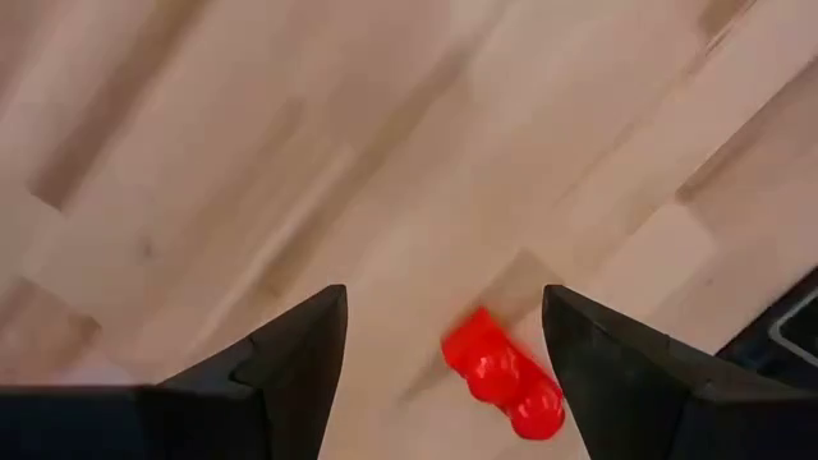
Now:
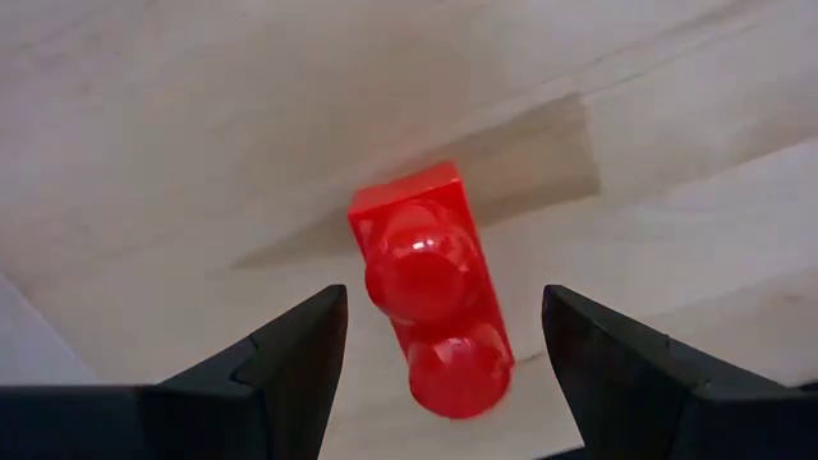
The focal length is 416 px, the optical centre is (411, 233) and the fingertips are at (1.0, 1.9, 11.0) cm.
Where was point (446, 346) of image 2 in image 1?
[522, 406]
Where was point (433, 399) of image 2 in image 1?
[526, 433]
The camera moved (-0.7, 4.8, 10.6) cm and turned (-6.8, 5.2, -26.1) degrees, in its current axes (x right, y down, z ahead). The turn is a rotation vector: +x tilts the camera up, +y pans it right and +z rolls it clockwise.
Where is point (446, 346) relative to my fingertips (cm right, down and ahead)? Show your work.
In image 1: (522, 406)
Lens distortion: too large to triangulate
Depth by eye ~ 9.6 cm
Right of the camera = (x - centre x) * depth / focal length = (446 - 411) * 9.6 / 416 = 0.8 cm
Down from the camera = (y - centre y) * depth / focal length = (346 - 233) * 9.6 / 416 = 2.6 cm
Offset = (right, down, depth) - fingertips = (0.8, 2.6, 9.6) - (1.0, 1.9, 11.0) = (-0.2, 0.7, -1.4) cm
Between the fingers? yes
